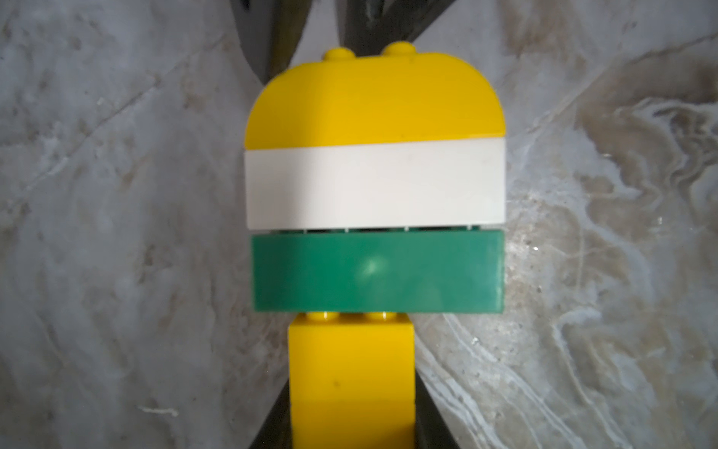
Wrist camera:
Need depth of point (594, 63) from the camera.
9 cm
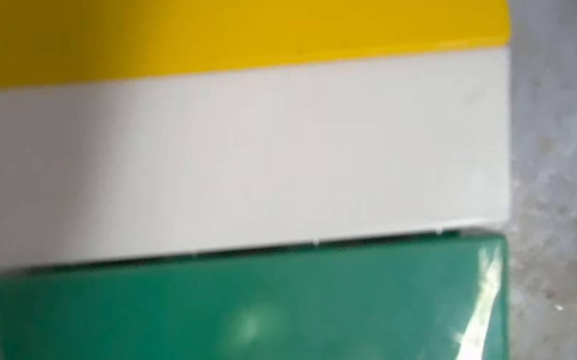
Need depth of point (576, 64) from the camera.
9 cm
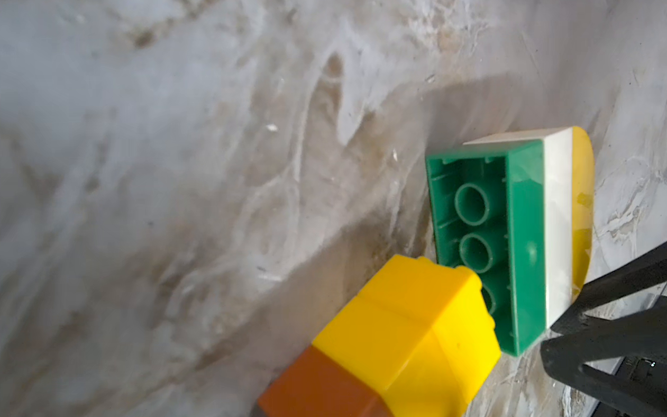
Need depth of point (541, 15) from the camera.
15 cm
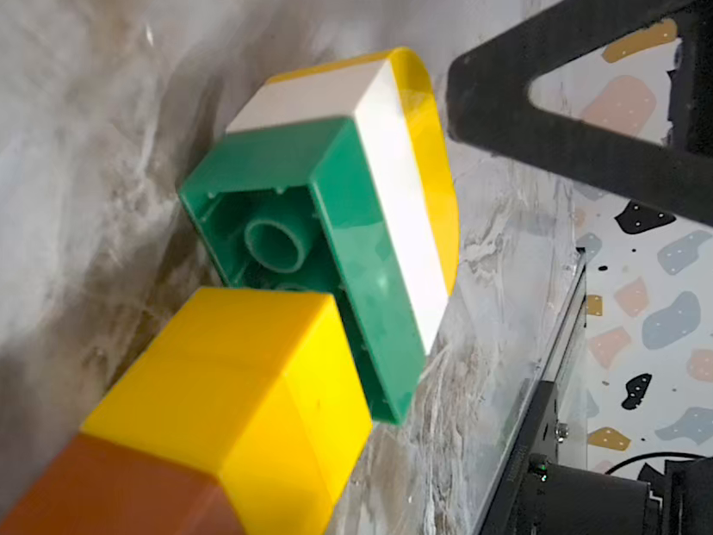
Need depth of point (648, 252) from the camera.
63 cm
